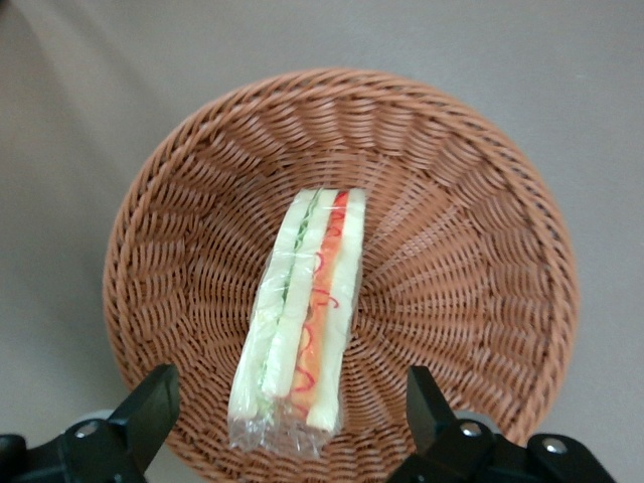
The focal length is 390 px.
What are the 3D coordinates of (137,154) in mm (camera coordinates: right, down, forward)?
(-139, -68, 288)

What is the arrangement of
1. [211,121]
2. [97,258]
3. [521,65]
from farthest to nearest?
[97,258] > [521,65] > [211,121]

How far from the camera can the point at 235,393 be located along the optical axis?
175 mm

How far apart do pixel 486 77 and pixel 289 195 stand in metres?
0.152

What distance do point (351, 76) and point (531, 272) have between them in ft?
0.516

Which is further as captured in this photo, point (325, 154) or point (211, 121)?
point (325, 154)

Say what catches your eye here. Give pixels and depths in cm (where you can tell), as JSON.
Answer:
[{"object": "basket", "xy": [473, 231], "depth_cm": 26.5}, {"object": "clear-wrapped sandwich", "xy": [302, 322]}]

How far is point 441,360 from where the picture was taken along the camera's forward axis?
0.930ft

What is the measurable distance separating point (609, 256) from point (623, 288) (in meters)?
0.026

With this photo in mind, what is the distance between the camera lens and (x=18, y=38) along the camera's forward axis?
0.918 ft

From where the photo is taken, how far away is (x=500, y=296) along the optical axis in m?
0.264

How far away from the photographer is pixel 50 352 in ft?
1.081

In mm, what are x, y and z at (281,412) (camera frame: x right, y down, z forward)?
(-19, 73, 171)

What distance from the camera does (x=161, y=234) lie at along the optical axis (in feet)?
0.853

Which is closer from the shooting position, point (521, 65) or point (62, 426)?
point (521, 65)

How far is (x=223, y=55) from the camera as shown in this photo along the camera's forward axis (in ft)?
0.880

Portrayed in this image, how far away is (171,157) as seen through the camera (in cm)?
22.9

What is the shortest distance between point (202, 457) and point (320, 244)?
17.2cm
